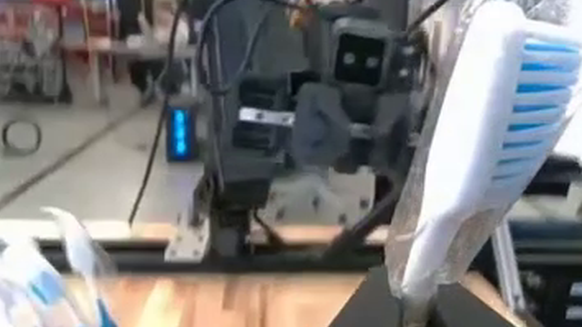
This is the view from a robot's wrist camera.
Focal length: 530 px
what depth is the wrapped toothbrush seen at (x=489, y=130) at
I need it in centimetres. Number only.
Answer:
7.8
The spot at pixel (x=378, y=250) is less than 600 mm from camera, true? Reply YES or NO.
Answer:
NO.
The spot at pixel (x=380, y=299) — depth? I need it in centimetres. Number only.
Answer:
8.8
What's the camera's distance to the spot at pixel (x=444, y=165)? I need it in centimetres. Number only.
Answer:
8.3
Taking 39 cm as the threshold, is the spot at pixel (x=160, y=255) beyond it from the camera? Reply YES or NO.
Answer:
YES.
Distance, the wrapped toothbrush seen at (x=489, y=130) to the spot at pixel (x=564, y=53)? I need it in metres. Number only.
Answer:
0.018
